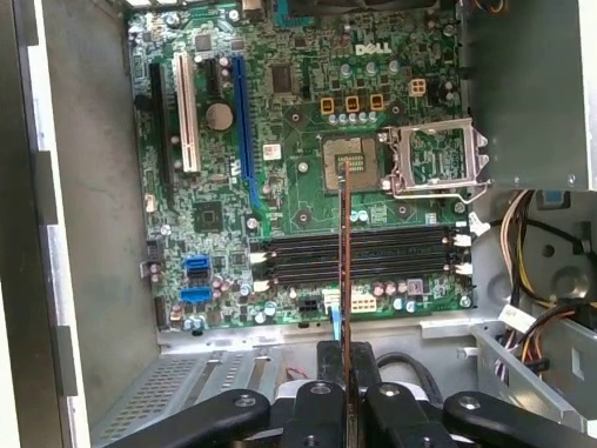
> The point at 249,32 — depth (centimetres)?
Its depth is about 34 cm.
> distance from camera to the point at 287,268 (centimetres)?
Roughly 35 cm from the viewpoint.
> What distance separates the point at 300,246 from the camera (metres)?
0.35 m, roughly.
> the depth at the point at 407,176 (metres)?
0.34 m from the camera.
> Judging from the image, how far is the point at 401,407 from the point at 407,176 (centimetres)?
roughly 25 cm
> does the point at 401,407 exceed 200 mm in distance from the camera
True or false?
False
